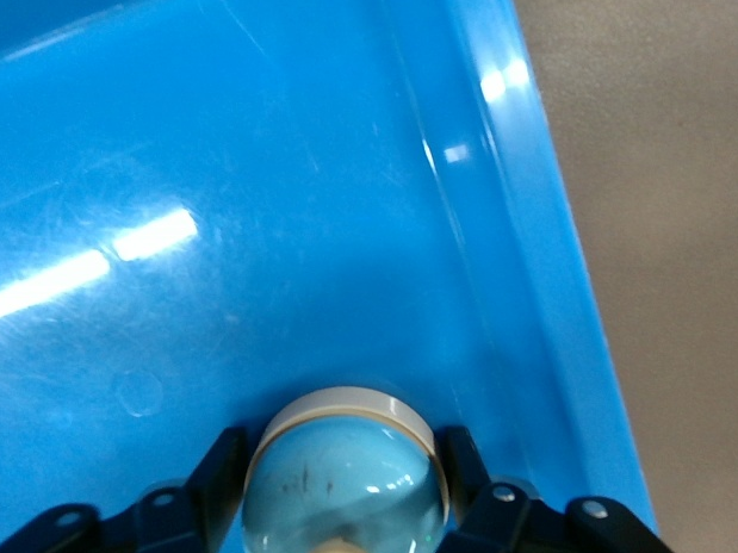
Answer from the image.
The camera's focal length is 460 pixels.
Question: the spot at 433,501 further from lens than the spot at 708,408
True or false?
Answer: False

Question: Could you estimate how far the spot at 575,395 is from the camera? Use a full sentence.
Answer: The depth of the spot at 575,395 is 11.8 cm.

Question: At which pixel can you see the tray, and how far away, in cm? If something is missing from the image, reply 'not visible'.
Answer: 290,227, 13.9 cm

